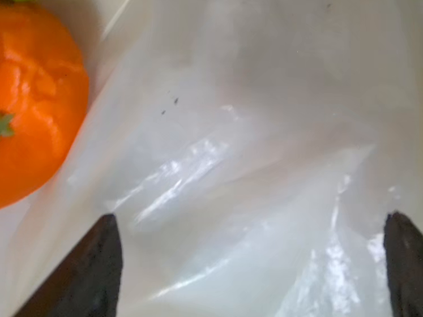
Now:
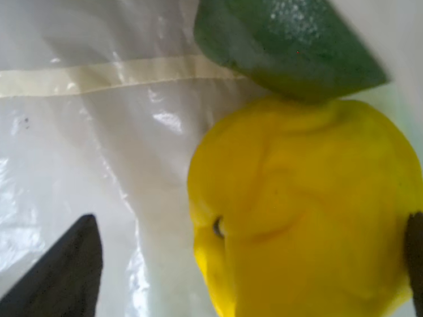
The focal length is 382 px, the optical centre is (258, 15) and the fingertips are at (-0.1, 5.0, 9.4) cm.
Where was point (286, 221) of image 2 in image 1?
out of view
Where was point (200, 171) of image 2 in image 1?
out of view
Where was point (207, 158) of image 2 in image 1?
out of view
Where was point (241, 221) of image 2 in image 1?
out of view
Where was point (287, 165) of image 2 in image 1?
out of view
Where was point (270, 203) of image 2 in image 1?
out of view
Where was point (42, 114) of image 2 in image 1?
[346, 2]
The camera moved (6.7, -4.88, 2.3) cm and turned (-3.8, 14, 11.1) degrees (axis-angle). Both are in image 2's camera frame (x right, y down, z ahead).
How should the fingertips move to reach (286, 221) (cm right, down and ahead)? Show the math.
In image 1: out of view, so can't triangulate
Estimated depth ~ 9.5 cm
Right of the camera ~ 0.7 cm
Down from the camera ~ 4.8 cm
Offset = (right, down, depth) - fingertips = (0.7, 4.8, 9.5) - (-0.1, 5.0, 9.4) = (0.8, -0.2, 0.1) cm
If I closed now, would that point be between the fingertips? yes
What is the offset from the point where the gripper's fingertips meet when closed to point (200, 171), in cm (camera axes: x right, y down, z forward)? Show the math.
In image 1: out of view, so can't triangulate
Estimated depth ~ 11.4 cm
Right of the camera ~ -1.8 cm
Down from the camera ~ 4.4 cm
Offset = (right, down, depth) - fingertips = (-1.8, 4.4, 11.4) - (-0.1, 5.0, 9.4) = (-1.7, -0.6, 2.0) cm
If I closed now, would that point be between the fingertips? no
